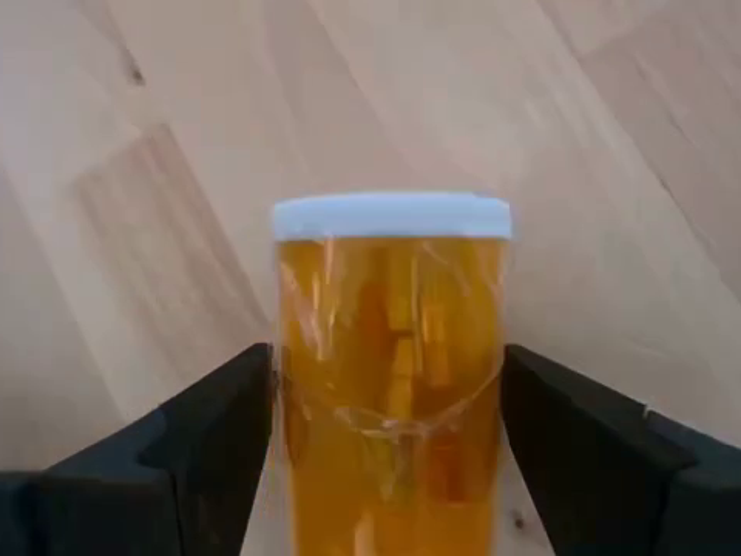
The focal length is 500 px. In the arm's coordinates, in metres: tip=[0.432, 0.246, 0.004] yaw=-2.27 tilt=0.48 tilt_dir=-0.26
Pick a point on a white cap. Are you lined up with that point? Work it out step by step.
White cap: pixel (392, 216)
Going straight down, the gripper lands at: (395, 362)
Offset right in the image ≈ 0.003 m
Offset up in the image ≈ 0.027 m
Image right, in the arm's axes = (cos(yaw), sin(yaw)) = (cos(-2.27), sin(-2.27)) = (-0.644, -0.765)
Image up, in the arm's axes = (-sin(yaw), cos(yaw)) = (0.765, -0.644)
Move = offset right · image right + offset up · image up = 0.003 · (-0.644, -0.765) + 0.027 · (0.765, -0.644) = (0.019, -0.020) m
New position = tip + move = (0.432, 0.246) + (0.019, -0.020) = (0.451, 0.226) m
Length of the move = √(0.019² + (-0.020)²) = 0.028 m
Lined up (within 0.02 m)? 0.028 ≥ 0.02, so no
